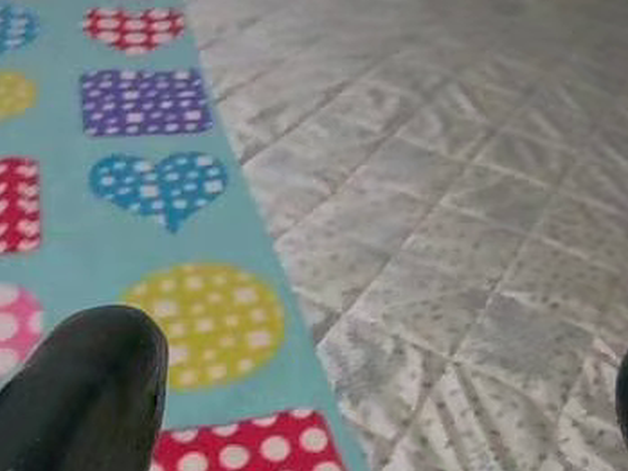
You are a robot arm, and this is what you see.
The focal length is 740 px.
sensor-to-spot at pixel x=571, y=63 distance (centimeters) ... 102.4
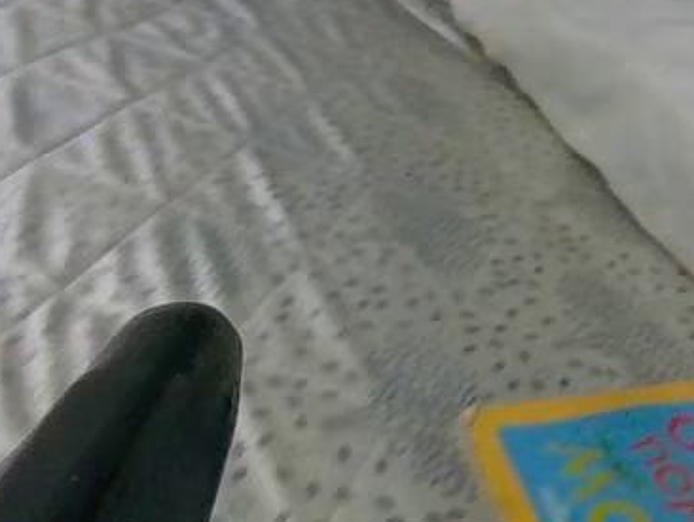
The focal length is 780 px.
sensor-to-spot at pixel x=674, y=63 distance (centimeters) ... 50.4
